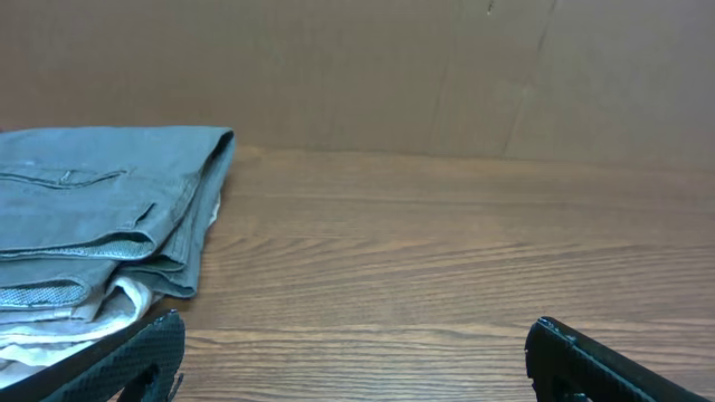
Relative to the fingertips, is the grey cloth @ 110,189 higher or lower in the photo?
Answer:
higher
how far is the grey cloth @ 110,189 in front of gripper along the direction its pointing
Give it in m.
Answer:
0.200
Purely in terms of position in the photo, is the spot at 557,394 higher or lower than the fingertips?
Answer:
lower
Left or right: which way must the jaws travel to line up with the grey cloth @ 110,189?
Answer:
left
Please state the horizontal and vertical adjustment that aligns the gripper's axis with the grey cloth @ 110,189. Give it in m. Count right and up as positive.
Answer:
-0.205, -0.049
